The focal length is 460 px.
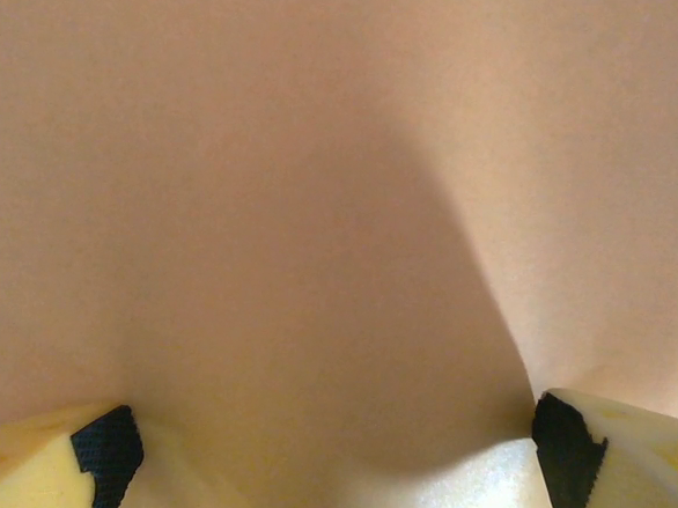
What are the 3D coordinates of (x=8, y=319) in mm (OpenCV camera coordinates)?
(-63, 13, 84)

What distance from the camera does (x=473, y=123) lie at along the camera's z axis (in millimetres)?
82

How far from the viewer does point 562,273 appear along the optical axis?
0.088m

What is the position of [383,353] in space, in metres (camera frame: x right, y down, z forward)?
(0.009, 0.019, 0.089)

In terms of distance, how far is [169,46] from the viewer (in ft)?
0.253

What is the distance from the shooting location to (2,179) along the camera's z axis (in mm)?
80

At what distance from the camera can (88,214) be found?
0.268ft

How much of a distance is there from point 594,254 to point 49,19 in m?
0.107

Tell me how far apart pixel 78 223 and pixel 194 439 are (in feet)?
0.156

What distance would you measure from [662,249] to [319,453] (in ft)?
0.257

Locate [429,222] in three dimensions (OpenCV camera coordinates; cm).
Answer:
(1.7, -0.6, 8.5)

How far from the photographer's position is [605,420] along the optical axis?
7.5 cm

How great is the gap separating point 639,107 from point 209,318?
3.49 inches

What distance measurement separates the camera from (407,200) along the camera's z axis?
84mm

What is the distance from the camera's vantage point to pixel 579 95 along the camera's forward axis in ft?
0.270

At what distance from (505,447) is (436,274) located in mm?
40

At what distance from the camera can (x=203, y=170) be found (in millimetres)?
81

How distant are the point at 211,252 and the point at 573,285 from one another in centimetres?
7.0
